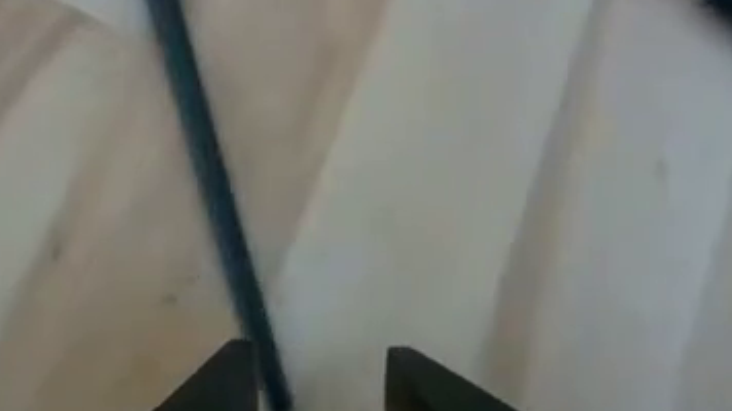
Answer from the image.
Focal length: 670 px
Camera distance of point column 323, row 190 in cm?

approximately 12.9 cm

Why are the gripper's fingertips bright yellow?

They're not yellow; they're black.

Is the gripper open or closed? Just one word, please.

Open

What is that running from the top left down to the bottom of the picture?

It's a long, thin, dark rod or cable-like object.

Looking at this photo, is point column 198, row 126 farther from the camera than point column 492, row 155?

no

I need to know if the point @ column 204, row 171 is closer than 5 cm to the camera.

no

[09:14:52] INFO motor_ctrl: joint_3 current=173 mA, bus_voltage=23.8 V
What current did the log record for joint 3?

The log recorded a joint 3 current of 173 mA.

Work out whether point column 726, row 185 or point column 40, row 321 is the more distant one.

point column 726, row 185

